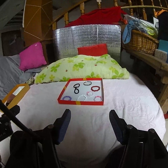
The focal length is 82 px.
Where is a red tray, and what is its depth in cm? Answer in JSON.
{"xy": [80, 102], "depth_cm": 43.4}
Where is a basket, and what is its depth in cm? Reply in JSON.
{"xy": [140, 42], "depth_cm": 56.8}
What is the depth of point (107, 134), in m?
0.30
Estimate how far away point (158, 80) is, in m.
0.64
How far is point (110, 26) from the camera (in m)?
0.82
